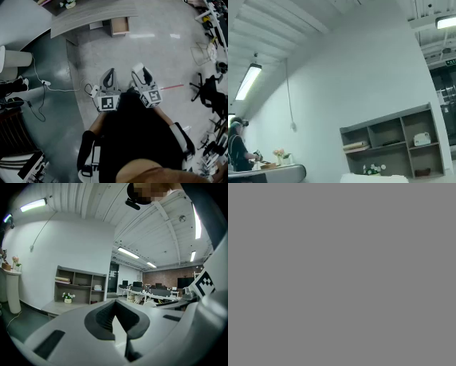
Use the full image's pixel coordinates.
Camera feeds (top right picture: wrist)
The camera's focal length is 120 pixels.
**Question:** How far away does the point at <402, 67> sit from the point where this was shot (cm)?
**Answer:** 103.7

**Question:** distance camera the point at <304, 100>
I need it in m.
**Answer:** 1.752

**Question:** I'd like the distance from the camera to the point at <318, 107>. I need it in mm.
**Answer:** 1546

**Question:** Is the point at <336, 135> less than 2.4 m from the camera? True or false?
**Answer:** True.

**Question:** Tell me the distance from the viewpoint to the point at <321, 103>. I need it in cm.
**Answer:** 152.5

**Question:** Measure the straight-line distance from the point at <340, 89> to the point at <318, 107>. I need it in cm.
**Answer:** 38.0

